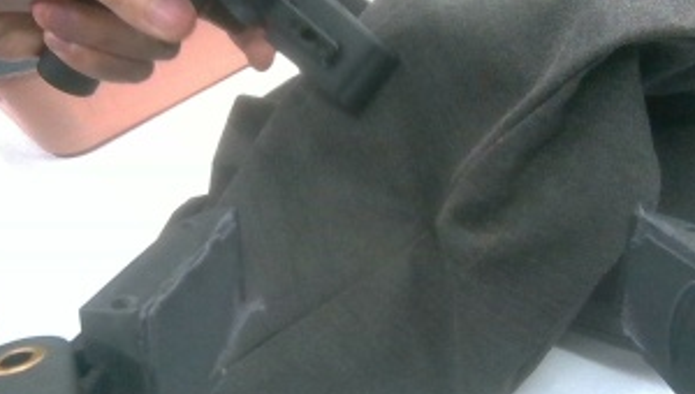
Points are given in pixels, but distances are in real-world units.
the spot at pixel x=543, y=318–the spot at pixel x=413, y=214 distance	5.6 cm
the spot at pixel x=267, y=216 range from camera	19.2 cm
excess range of the spot at pixel x=413, y=214 relative to the spot at pixel x=476, y=242	2.8 cm
range to the spot at pixel x=543, y=318	14.8 cm
the spot at pixel x=649, y=193 camera range	13.2 cm
